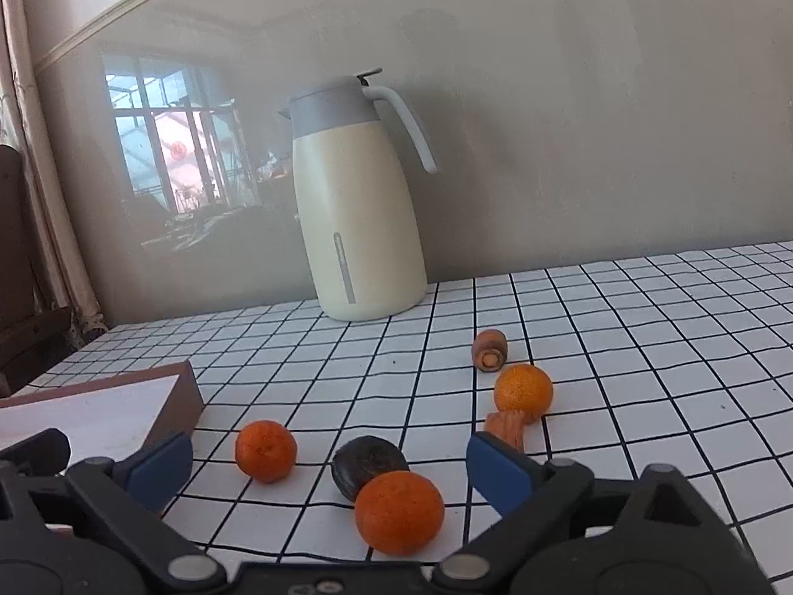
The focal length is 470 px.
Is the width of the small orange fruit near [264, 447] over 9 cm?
No

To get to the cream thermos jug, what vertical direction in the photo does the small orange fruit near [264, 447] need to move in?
Up

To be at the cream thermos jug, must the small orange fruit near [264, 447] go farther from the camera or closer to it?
Farther

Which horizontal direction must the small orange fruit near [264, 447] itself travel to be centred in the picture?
Right

